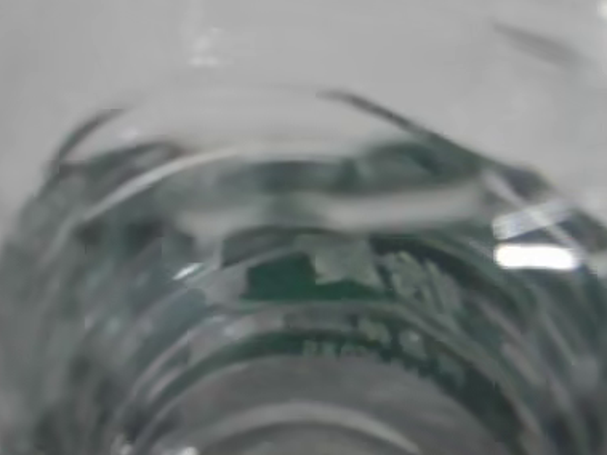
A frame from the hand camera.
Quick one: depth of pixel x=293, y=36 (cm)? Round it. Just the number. 37
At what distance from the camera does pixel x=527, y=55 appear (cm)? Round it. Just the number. 39
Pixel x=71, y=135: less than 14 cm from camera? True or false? false
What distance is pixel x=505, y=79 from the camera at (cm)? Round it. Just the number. 36
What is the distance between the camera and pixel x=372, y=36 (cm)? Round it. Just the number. 38
